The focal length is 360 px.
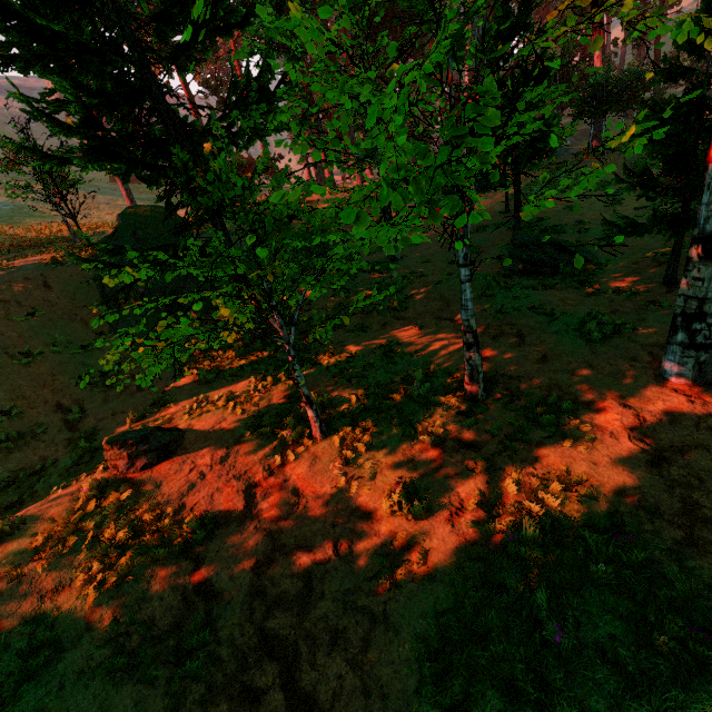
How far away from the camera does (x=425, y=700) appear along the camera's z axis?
11.9 ft

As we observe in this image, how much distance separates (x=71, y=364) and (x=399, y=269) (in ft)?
42.7

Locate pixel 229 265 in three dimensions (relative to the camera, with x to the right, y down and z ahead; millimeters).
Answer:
(-2415, -1734, 6809)

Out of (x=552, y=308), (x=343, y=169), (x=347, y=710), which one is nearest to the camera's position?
(x=347, y=710)

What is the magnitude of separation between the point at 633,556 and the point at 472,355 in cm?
370

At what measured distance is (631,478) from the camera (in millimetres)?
5043

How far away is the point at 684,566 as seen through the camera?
398cm

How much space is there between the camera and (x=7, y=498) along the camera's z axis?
845 cm

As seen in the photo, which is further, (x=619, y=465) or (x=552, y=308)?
(x=552, y=308)

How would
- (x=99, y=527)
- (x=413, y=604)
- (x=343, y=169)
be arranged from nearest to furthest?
(x=413, y=604)
(x=99, y=527)
(x=343, y=169)

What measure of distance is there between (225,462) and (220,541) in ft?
5.87

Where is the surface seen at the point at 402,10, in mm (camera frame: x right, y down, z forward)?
(4405, -32960, 33969)

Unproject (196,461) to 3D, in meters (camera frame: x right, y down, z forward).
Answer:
(-3.33, 2.19, 7.42)

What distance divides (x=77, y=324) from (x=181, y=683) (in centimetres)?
1270

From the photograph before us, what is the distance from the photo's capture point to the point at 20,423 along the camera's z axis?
10.2m

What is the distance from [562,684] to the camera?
344cm

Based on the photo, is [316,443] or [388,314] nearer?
[316,443]

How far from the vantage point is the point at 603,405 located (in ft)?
20.8

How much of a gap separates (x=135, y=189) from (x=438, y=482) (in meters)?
58.4

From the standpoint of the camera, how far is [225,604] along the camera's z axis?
4980 mm

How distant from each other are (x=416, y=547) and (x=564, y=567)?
71.3 inches

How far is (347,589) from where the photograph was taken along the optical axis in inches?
190
